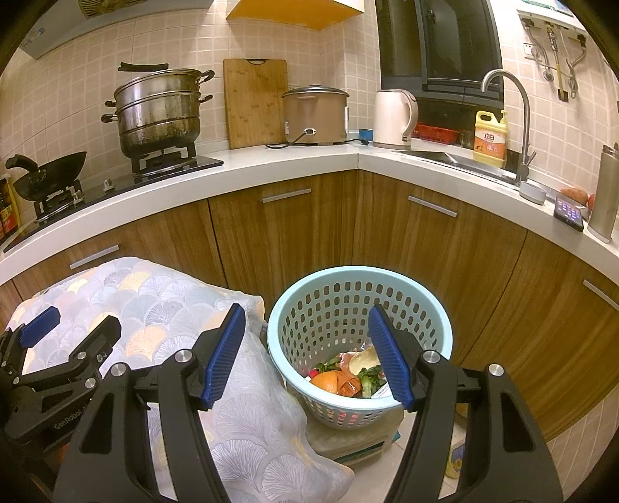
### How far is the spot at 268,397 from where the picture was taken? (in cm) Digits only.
18.8

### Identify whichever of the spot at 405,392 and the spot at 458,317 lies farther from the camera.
spot at 458,317

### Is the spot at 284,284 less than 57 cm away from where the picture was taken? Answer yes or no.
No.

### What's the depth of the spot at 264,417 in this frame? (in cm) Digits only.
16.5

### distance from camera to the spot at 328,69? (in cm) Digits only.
98.4

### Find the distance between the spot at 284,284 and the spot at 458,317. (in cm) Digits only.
52.4

